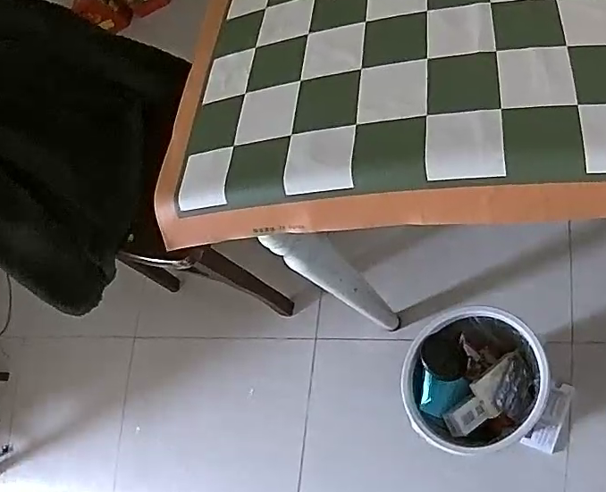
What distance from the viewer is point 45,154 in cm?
101.6

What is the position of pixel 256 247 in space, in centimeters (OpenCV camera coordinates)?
(-12.4, 0.4, 149.4)

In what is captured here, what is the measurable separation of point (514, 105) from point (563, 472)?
0.803 m

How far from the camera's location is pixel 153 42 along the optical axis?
216.8 centimetres

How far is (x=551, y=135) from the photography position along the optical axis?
467 mm

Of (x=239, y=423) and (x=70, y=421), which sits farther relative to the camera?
(x=70, y=421)

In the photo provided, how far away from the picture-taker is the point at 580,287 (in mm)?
1083

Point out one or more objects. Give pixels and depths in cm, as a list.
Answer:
- bare green-and-white checkered cloth (543,32): 51.5 cm

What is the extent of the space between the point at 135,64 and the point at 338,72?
2.430ft

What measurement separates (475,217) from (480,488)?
74.7 centimetres

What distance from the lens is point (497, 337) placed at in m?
0.956

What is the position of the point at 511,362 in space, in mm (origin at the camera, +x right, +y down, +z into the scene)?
(377, 200, 929)

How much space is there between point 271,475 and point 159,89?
0.940m

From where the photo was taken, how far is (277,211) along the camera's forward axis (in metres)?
0.592

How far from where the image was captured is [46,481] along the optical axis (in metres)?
1.543

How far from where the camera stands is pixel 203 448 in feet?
4.365

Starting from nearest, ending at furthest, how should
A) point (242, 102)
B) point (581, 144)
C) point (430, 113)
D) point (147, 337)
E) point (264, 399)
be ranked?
point (581, 144) < point (430, 113) < point (242, 102) < point (264, 399) < point (147, 337)

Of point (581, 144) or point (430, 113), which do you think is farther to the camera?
point (430, 113)
